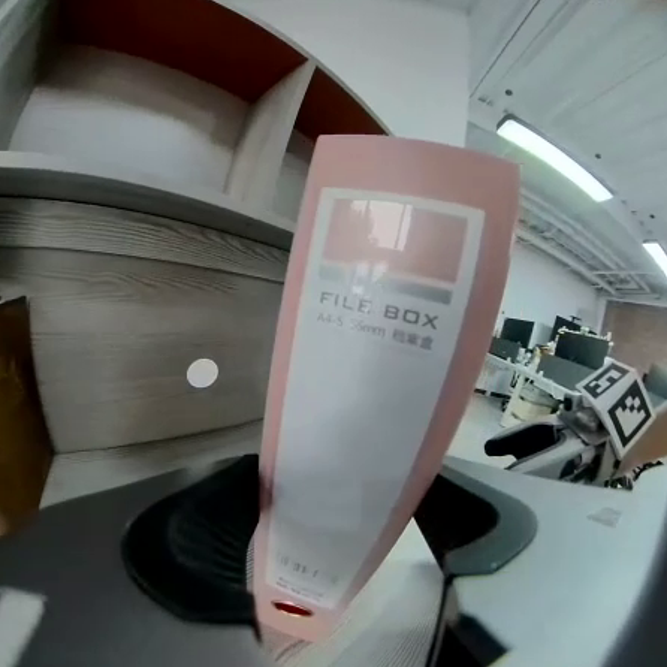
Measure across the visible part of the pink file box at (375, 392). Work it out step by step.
True size ~ 7.0 cm
Opposite edges: (270, 369), (461, 412)
Size in pixels = sqrt((461 - 270)**2 + (412 - 369)**2) = 196 px
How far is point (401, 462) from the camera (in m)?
0.076
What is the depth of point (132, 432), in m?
0.265
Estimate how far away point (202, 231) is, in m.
0.245
